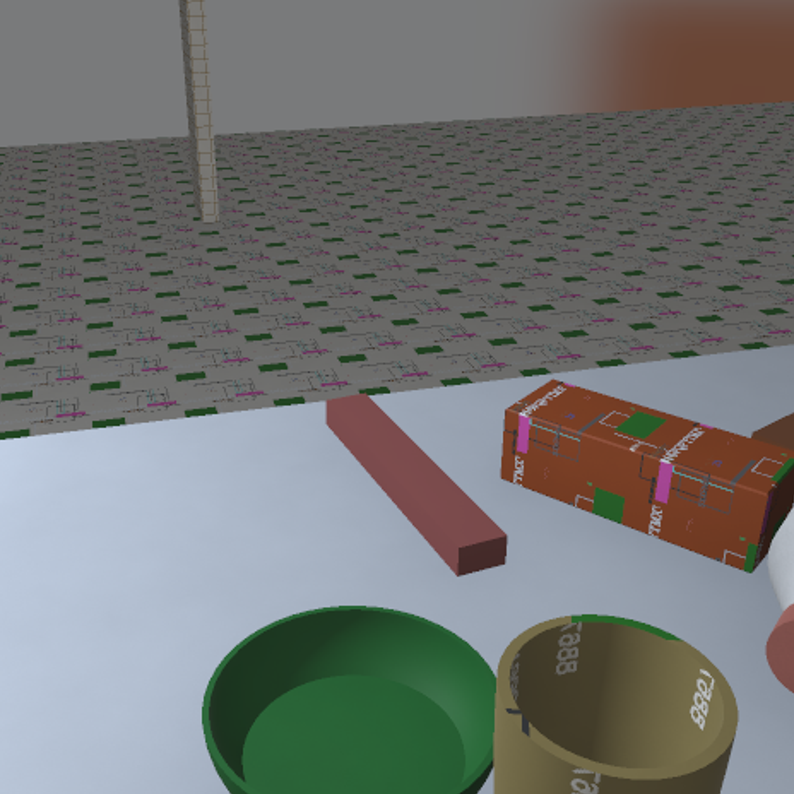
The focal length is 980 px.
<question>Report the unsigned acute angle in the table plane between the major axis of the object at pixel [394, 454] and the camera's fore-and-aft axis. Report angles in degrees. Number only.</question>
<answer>25</answer>
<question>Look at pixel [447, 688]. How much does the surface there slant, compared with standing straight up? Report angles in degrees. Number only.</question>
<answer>33</answer>
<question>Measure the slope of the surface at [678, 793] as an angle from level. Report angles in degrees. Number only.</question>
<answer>89</answer>
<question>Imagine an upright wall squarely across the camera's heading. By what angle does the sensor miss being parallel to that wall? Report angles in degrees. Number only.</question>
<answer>26</answer>
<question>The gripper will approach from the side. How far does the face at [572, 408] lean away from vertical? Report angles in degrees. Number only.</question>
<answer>90</answer>
